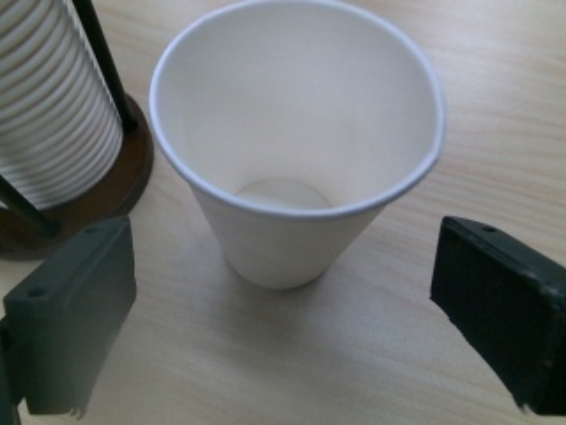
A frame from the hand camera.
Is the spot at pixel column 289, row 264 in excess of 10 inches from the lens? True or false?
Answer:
false
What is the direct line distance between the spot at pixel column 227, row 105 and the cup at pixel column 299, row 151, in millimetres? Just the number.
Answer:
44
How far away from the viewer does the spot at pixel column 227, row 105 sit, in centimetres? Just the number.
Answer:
13.8
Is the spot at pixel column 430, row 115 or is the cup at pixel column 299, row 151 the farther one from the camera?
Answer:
cup at pixel column 299, row 151
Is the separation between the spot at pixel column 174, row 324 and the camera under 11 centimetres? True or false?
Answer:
false
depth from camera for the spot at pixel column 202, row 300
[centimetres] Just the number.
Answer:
16.3
